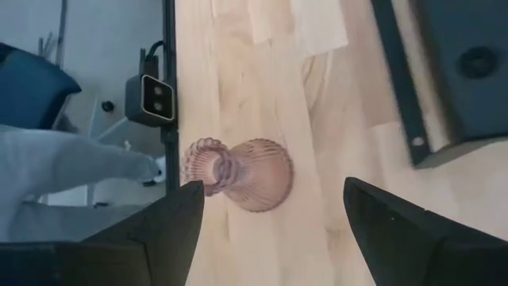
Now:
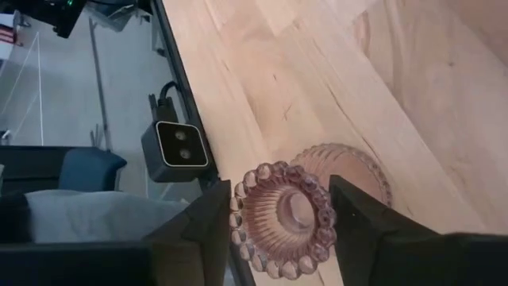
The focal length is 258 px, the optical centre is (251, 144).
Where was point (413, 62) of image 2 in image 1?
[326, 101]
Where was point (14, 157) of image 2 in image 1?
out of view
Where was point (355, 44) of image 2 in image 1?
[300, 75]
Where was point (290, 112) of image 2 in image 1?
[244, 103]
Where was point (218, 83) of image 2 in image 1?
[200, 60]
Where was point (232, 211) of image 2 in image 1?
[188, 153]
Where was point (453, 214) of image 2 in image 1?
[313, 196]
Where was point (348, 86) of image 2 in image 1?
[286, 100]
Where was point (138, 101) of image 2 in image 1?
[107, 27]
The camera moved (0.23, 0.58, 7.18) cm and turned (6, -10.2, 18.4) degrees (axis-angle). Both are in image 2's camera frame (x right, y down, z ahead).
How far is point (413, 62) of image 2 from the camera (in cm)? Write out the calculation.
In image 1: (326, 101)
Lens distortion: small
Corrected for the turn = (326, 101) rotated by (-6, 10.2, -18.4) degrees = (362, 96)
Shift in x = 362 - 413 = -51 px
Pixels from centre = 362 - 251 = 111 px
Depth = (focal length * move right - pixels from centre * move ahead) / shift = (258 * 0.23 - 111 * 7.18) / (-51) = (59.34 - 796.98) / (-51) = -737.64 / (-51) = 14.5 cm
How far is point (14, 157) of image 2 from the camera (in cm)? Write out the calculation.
In image 1: out of view, so can't triangulate
Estimated depth ≈ 165.5 cm
